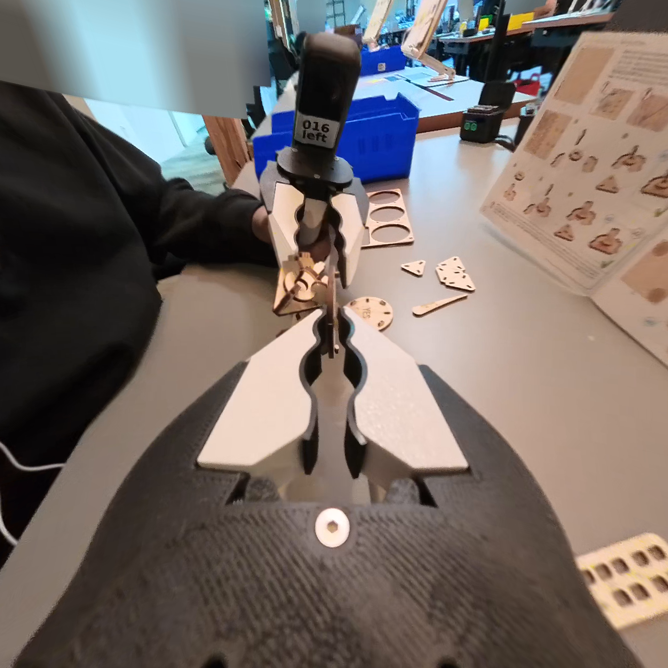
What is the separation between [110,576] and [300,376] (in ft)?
0.19

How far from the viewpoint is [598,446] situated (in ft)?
0.59

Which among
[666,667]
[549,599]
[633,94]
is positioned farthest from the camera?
[633,94]

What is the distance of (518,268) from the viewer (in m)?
0.31

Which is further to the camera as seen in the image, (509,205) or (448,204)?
(448,204)

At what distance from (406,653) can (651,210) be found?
1.099ft

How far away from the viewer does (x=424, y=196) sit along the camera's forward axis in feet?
1.53

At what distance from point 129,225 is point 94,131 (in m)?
0.12

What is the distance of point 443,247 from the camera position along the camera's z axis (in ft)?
1.17

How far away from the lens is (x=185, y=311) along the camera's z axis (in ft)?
1.10

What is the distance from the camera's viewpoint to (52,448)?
0.22m

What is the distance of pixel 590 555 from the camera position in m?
0.14

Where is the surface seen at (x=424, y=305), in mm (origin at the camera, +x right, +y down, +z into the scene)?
(92, -28, 284)

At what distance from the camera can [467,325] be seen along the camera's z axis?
262 mm

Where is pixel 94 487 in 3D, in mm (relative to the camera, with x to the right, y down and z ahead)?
(-173, 111, 203)

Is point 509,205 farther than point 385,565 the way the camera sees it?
Yes

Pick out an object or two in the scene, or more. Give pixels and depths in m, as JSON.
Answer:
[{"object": "grey table", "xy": [506, 379], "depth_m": 0.220}, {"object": "small wooden assembly", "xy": [300, 285], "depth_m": 0.139}, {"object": "instruction sheet", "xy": [596, 162], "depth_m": 0.254}]

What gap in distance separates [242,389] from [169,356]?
0.24 meters
